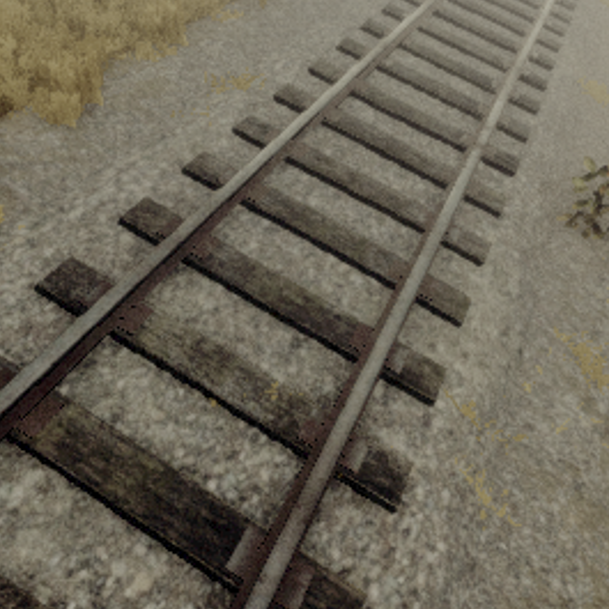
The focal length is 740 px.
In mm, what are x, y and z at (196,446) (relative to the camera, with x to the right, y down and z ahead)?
(-622, 794, 4033)

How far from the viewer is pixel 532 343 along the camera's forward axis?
20.9 feet

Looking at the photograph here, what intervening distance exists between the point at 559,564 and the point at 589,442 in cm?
128

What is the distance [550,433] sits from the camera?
5.62 m

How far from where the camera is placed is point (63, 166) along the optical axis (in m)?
5.64

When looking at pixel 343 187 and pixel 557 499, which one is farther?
pixel 343 187

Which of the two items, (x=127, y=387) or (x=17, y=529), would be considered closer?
(x=17, y=529)

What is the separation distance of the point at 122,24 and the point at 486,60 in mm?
5127

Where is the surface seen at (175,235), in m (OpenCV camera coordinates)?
(-0.90, -0.47, 4.93)

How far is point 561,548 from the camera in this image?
4858mm

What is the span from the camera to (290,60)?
27.9ft

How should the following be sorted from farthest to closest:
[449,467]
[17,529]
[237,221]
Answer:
1. [237,221]
2. [449,467]
3. [17,529]

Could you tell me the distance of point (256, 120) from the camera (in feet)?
22.8

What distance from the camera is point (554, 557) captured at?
15.7ft

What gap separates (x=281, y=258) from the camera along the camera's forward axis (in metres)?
5.62

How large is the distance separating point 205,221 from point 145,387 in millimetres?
1531

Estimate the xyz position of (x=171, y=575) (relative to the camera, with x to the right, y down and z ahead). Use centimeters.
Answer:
(-65, 129, 342)

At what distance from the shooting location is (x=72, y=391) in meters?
3.93

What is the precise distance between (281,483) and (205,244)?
194cm

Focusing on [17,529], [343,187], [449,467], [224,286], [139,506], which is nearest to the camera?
[17,529]

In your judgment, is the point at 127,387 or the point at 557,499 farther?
the point at 557,499

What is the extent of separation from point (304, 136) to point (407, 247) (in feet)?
4.98

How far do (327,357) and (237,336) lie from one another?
2.08 feet
